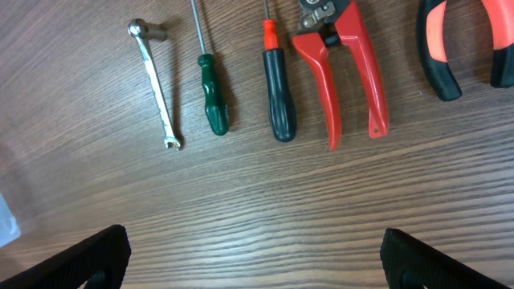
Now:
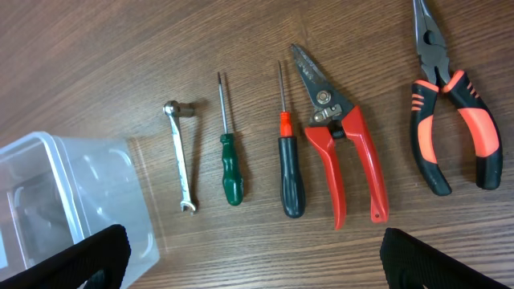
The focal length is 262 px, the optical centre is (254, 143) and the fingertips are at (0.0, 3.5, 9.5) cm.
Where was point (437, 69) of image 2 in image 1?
out of view
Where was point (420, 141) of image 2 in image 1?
[428, 36]
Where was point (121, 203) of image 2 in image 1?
[102, 148]
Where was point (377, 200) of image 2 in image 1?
[376, 113]
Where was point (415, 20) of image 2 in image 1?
out of view
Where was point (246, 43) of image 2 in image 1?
out of view
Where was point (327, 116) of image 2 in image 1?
[318, 19]
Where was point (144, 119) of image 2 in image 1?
[113, 49]
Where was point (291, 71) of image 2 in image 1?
out of view
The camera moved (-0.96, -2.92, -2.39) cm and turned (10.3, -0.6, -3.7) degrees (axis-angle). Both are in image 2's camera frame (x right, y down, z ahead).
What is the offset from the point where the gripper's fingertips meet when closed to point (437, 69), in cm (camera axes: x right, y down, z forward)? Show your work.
In image 1: out of view, so can't triangulate
Depth by eye ≈ 19.6 cm
Right of the camera ≈ 13.9 cm
Down from the camera ≈ -5.6 cm
From the fingertips = (right, down, depth) - fingertips = (13.9, -5.6, 19.6) - (0.0, 3.5, 9.5) = (13.9, -9.1, 10.1) cm
Between the fingers? no
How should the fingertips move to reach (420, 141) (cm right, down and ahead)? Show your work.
In image 1: (428, 36)
Lens distortion: small
With the camera's turn undone = (428, 36) rotated by (-10.3, 0.6, 3.7) degrees = (428, 98)
Disparity in y = 98 - 141 = -43 px
Pixels from centre = 98 - 143 = -45 px
Depth = (focal length × move down - pixels from centre × move ahead) / disparity = (262 × (-2.92) - (-45) × (-2.39)) / (-43) = (-765.04 - 107.55) / (-43) = -872.59 / (-43) = 20.3 cm
Right of the camera = (x - centre x) × depth / focal length = (420 - 254) × 20.3 / 262 = 12.9 cm
Down from the camera = (y - centre y) × depth / focal length = (141 - 143) × 20.3 / 262 = -0.2 cm
From the fingertips = (right, down, depth) - fingertips = (12.9, -0.2, 20.3) - (0.0, 3.5, 9.5) = (12.9, -3.7, 10.8) cm
Between the fingers? no
